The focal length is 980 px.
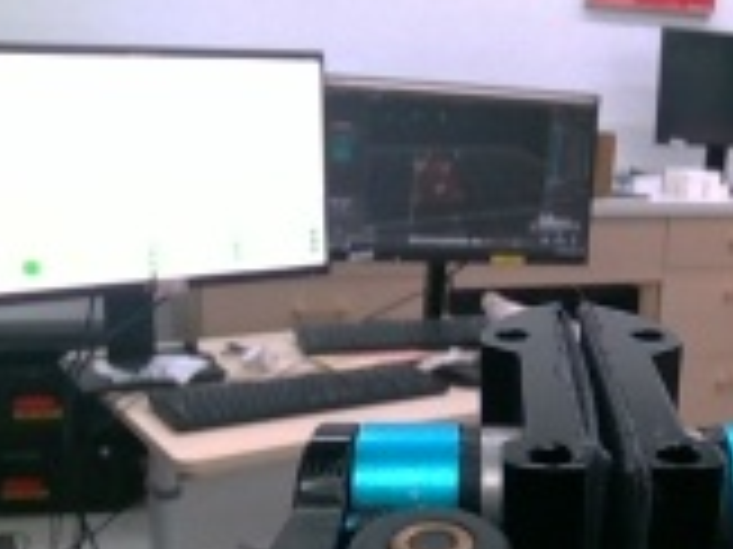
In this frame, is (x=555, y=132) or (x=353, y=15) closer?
(x=555, y=132)

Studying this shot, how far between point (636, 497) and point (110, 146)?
4.843 feet

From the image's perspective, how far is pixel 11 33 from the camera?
2668 millimetres

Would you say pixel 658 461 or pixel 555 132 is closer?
pixel 658 461

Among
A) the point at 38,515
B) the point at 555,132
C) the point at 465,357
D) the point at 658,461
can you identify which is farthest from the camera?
the point at 38,515

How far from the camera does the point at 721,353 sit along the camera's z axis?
9.317 feet

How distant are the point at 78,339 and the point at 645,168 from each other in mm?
1836

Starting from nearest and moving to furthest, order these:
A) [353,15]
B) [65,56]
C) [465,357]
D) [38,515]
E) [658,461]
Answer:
[658,461]
[65,56]
[465,357]
[38,515]
[353,15]

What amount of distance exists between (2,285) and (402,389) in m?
0.594

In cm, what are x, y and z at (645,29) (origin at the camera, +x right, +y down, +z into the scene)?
(90.2, -78.6, 312.3)

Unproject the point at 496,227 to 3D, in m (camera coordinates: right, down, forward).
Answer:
(0.250, -0.087, 1.836)

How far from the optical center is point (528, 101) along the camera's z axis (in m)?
1.811

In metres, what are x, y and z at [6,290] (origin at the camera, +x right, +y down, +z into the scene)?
(-0.504, 0.026, 1.452)

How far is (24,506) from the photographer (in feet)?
8.459

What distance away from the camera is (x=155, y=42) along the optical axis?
275.4 centimetres

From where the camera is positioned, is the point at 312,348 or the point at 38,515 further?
the point at 38,515

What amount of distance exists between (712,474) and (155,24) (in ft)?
9.228

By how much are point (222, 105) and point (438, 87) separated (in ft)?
1.363

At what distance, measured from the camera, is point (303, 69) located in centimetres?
162.8

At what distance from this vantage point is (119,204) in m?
1.506

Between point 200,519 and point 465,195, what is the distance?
750 millimetres

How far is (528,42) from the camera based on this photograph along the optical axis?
3025mm

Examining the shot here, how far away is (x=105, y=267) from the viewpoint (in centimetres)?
150.8
